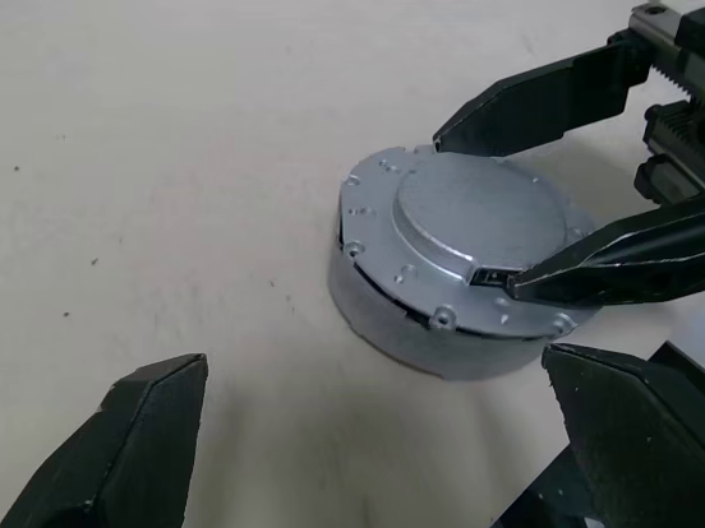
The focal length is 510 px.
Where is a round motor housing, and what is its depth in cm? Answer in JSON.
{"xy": [427, 217], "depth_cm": 14.7}
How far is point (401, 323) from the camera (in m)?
0.14
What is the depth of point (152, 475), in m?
0.07
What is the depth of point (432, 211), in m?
0.15
